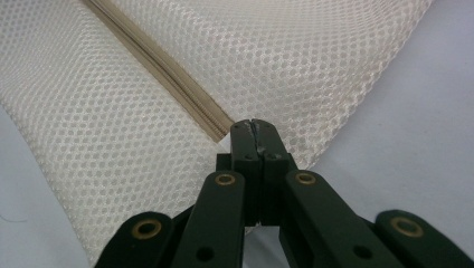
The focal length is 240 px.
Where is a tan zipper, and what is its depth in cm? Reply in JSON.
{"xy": [215, 121], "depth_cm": 10.6}
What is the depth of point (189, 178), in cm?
9.6
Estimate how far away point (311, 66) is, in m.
0.098
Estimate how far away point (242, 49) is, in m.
0.110
